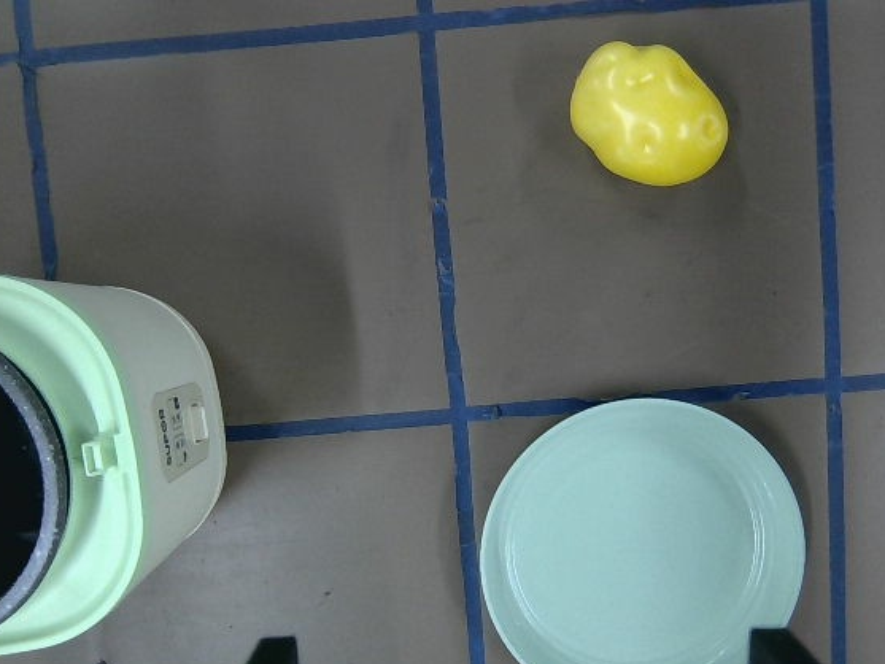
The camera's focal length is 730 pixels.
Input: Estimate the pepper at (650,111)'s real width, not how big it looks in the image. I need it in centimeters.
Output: Maybe 9.3 cm.
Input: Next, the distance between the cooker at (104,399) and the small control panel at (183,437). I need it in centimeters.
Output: They're about 6.6 cm apart.
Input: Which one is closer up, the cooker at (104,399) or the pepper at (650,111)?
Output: The nearer one is the cooker.
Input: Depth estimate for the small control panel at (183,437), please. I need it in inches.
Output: Its depth is about 14.6 in.
